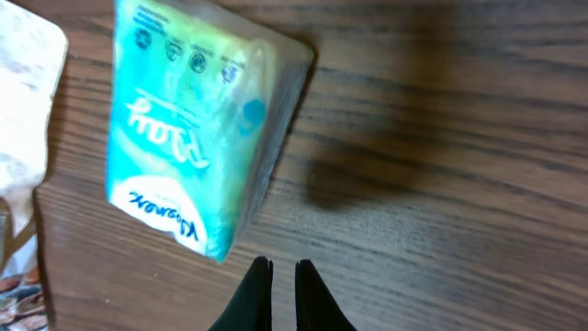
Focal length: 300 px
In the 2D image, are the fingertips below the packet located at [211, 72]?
yes
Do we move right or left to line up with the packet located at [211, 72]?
left
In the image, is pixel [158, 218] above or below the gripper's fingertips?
above
